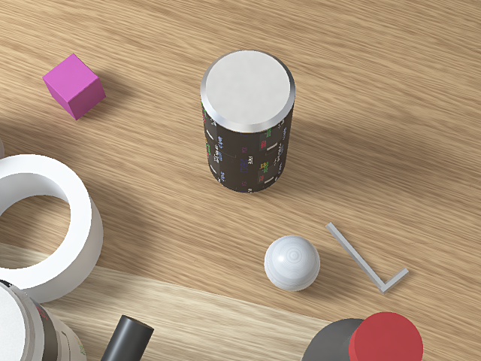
Q: Determine the distance from the cube near (74, 86) to the ball near (291, 262). Measure in cm. Format: JSON
A: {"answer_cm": 23.3}
Q: Determine the distance from the hex key near (364, 265) to the can near (247, 118). Measure in cm. Format: JSON
A: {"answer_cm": 16.4}
Q: Determine the distance from pixel (240, 166) to pixel (243, 278). Measure in cm. Format: JSON
A: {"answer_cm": 9.3}
Q: Determine the distance from pixel (80, 250) to pixel (79, 212). Measure in cm. Format: JSON
A: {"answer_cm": 2.9}
Q: Determine the distance from pixel (206, 62) to pixel (470, 113). Measure in cm. Format: JSON
A: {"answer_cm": 23.6}
Q: The cube near (74, 86) vs the can near (247, 118): is the first one farther from the camera? Format: JSON
A: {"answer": true}
Q: Say which is nearer to the lens: the ball near (291, 262) or pixel (47, 22). Format: JSON
A: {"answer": "ball near (291, 262)"}
Q: Compute the depth difference, pixel (470, 113) minus pixel (240, 166). Measure in cm. Format: JSON
A: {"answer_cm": 8.3}
